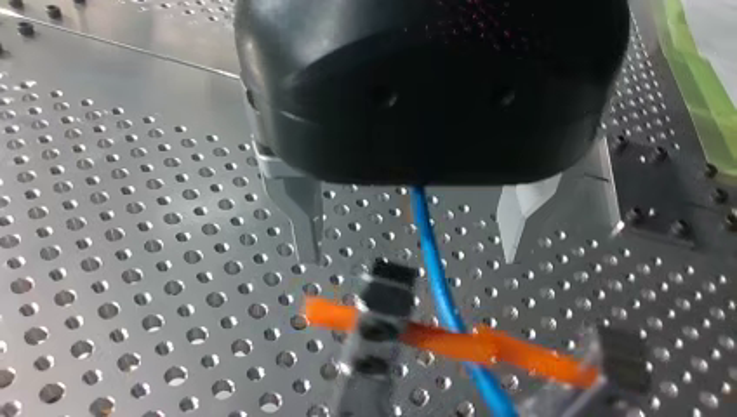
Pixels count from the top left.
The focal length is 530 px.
How far is the spot at pixel (x=46, y=395) away from the spot at pixel (x=86, y=158) (cm)?
13.9
Now find how far the spot at pixel (x=143, y=37) is from the spot at pixel (x=193, y=381). (Unit: cm)
28.0
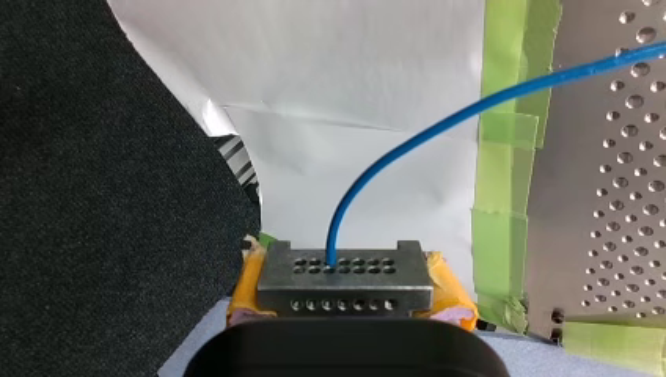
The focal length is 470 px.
How far is the spot at pixel (x=74, y=161) away from the perforated table at pixel (x=613, y=157) (cm)?
42.6
Now find how far the spot at pixel (x=343, y=77) is from the spot at pixel (x=266, y=198). (Unit: cm)
21.8
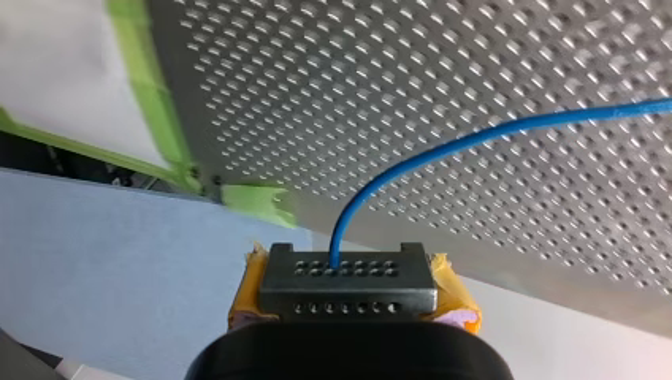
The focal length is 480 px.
How far is the spot at pixel (x=290, y=208) away from the spot at pixel (x=230, y=233) (cm)?
11.6
Now find how far the spot at pixel (x=460, y=97) is from the spot at pixel (x=132, y=94). (Unit: cm)
32.4
